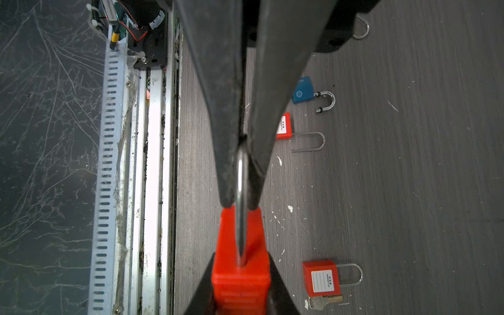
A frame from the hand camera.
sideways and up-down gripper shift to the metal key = Right 12.0 centimetres; down 22.1 centimetres.
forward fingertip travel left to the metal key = 8.7 centimetres.
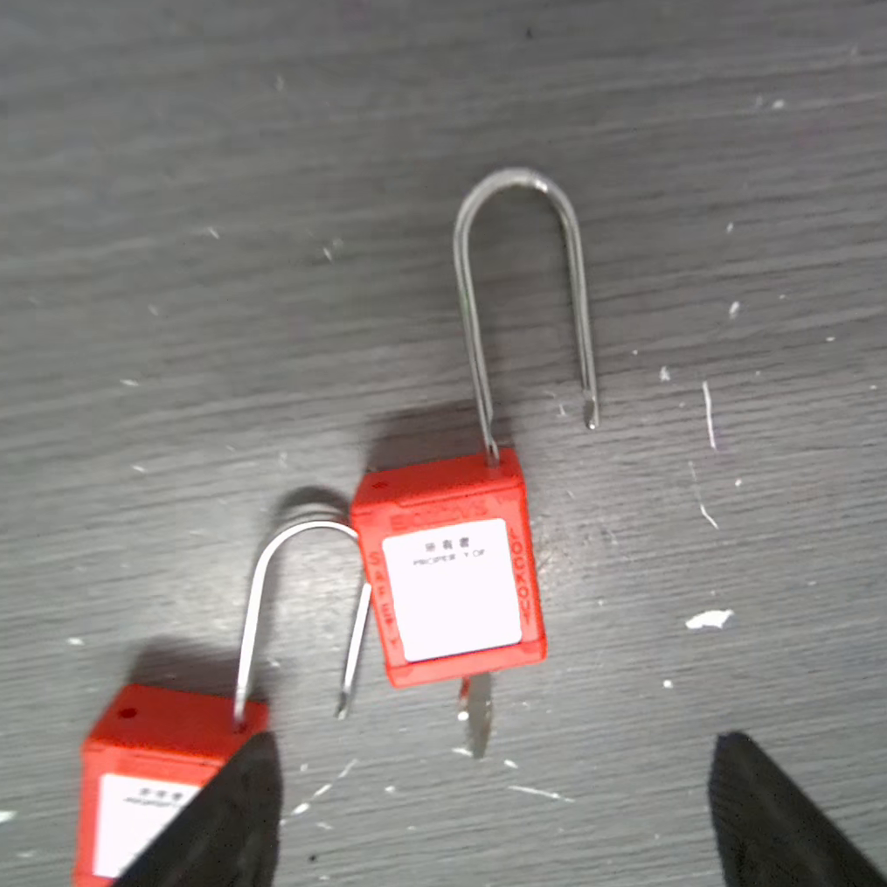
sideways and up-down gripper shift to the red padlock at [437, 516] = Left 1.3 centimetres; up 1.2 centimetres.
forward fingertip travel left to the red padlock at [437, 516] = 4.6 centimetres.
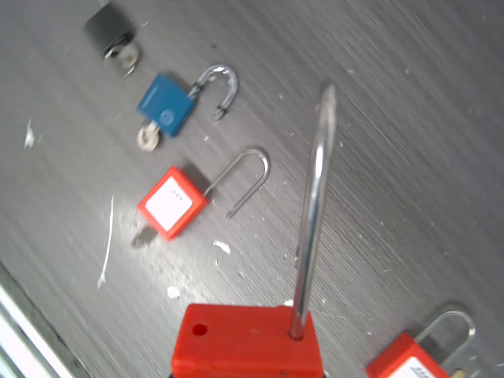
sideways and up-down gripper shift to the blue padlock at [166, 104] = Left 6.2 centimetres; up 6.7 centimetres.
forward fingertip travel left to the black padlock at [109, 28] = 20.9 centimetres.
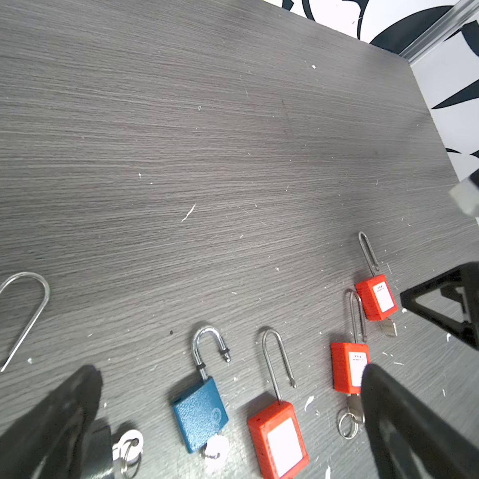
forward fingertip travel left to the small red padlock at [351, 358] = 13.4 centimetres.
